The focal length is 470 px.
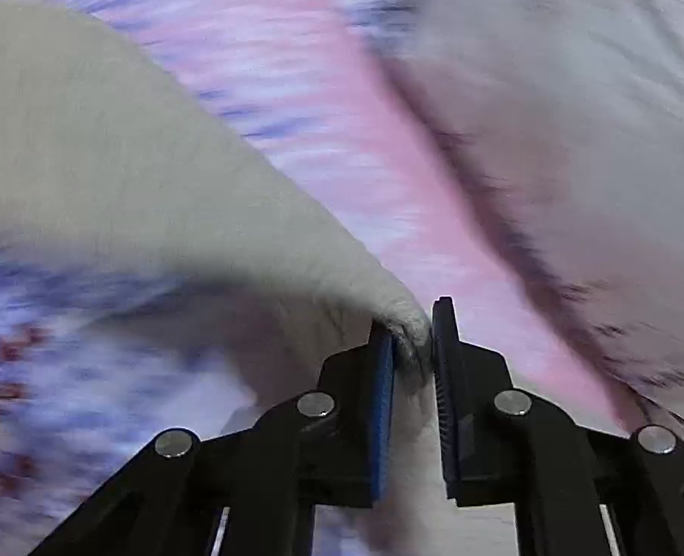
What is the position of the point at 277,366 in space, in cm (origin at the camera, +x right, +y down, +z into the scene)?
(-2.6, 3.6, 18.3)

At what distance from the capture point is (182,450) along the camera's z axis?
73 mm

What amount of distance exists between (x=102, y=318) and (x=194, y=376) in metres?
0.039

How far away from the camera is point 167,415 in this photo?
0.154 m

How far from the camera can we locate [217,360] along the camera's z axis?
171 millimetres

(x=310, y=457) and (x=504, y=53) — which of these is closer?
(x=310, y=457)

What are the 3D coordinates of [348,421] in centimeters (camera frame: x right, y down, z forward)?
(0.1, 2.6, 8.1)

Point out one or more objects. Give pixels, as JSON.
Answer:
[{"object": "sweater sleeve", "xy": [63, 130]}]

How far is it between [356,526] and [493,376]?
12.3 centimetres

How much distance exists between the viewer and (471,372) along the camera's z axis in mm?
91

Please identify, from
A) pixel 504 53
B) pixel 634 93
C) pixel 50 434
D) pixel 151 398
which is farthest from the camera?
pixel 504 53

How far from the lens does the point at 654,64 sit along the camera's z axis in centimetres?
18.5

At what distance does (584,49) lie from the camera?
0.200m

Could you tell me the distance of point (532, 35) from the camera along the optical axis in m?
0.213

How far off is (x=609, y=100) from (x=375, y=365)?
7.96 inches

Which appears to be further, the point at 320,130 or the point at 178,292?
the point at 320,130

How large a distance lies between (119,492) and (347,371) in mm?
51

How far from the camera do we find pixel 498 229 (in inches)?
10.88
